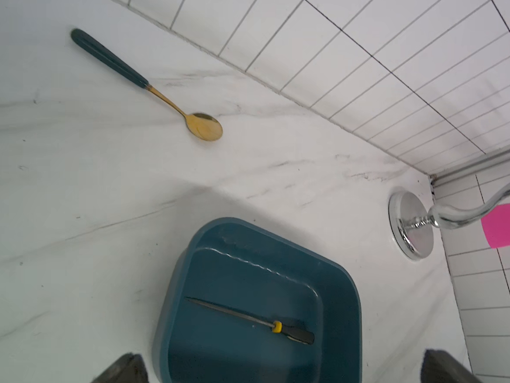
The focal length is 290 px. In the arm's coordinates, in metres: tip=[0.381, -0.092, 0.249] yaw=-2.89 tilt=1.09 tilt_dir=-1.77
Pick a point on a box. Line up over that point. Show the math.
Box: pixel (250, 322)
Where the gripper would land: (103, 354)
Error right in the picture ~ 0.153 m
Error up in the picture ~ 0.031 m
Picture right, in the arm's axes = (cos(yaw), sin(yaw)) = (cos(-2.89), sin(-2.89)) = (-0.969, -0.249)
Picture up, in the arm's axes = (-sin(yaw), cos(yaw)) = (0.249, -0.969)
Move = error right * picture right + error up * picture up = 0.153 * (-0.969, -0.249) + 0.031 * (0.249, -0.969) = (-0.141, -0.068) m
Goal = tip + move = (0.381, -0.092) + (-0.141, -0.068) = (0.240, -0.160) m
Distance to move = sqrt((-0.141)**2 + (-0.068)**2) = 0.157 m
Lined up already (within 0.02 m)? 0.157 >= 0.02, so no
